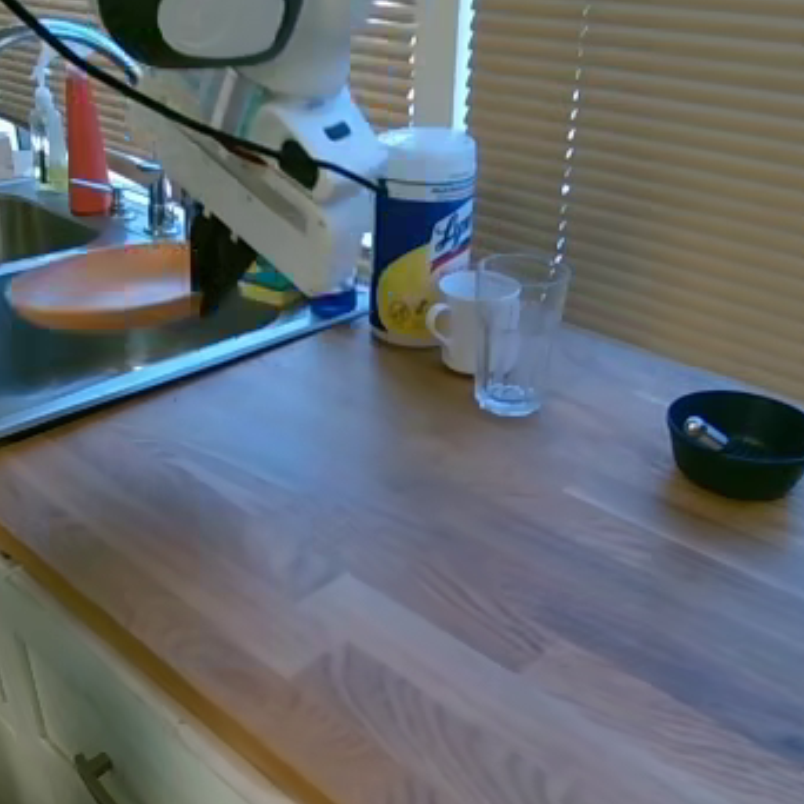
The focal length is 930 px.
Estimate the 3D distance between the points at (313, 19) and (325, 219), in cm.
11.4
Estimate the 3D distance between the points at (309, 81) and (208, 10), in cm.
9.0
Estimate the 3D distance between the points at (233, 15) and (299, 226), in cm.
15.6
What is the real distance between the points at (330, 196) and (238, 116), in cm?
7.4
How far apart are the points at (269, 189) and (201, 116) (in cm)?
6.8
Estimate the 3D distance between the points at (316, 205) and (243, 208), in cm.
7.6
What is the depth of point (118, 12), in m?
0.460
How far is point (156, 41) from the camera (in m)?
0.470
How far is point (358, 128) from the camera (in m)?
0.585
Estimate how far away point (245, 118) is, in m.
0.560
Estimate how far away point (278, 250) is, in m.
0.627
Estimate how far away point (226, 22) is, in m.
0.474
